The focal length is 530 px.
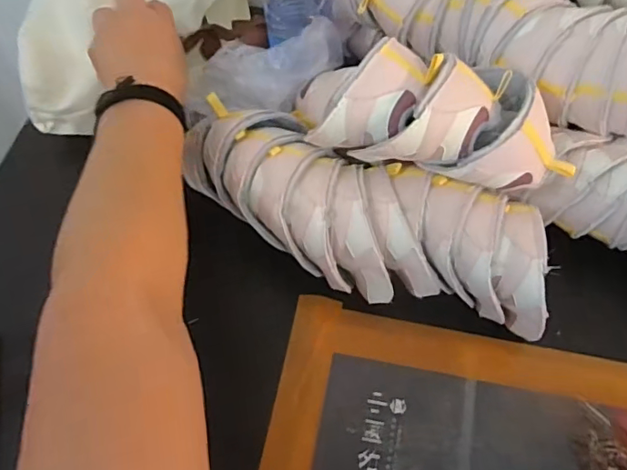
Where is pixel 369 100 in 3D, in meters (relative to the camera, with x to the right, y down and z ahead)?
(0.044, -0.104, 0.398)

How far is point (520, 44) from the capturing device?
0.45m

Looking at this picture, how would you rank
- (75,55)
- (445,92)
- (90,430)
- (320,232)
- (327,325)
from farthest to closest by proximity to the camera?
(75,55) > (327,325) > (320,232) > (445,92) > (90,430)

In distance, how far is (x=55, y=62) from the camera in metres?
0.56

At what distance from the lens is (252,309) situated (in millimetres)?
613

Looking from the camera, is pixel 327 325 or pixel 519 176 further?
pixel 327 325

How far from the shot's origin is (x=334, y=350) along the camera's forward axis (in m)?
0.49

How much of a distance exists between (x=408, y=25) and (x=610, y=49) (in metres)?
0.18

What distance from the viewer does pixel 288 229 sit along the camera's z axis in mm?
443

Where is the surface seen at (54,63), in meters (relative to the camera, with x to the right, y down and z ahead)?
(-0.259, -0.175, 0.558)

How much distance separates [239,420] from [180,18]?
458mm

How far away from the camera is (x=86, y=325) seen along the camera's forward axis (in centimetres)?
31.0

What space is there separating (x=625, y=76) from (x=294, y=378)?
388 millimetres

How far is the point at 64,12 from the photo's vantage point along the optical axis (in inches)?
22.63

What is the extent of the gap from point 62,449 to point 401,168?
12.22 inches

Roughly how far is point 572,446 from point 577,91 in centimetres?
30.9

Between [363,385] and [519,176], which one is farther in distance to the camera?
[363,385]

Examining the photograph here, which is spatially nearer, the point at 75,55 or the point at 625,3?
the point at 625,3

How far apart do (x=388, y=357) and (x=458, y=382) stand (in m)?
0.07

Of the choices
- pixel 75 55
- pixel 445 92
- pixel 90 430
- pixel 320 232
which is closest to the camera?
pixel 90 430

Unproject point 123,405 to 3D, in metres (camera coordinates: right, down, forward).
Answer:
(-0.097, 0.089, 0.290)

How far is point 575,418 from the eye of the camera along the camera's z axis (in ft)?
1.47

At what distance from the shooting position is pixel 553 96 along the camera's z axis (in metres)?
0.45
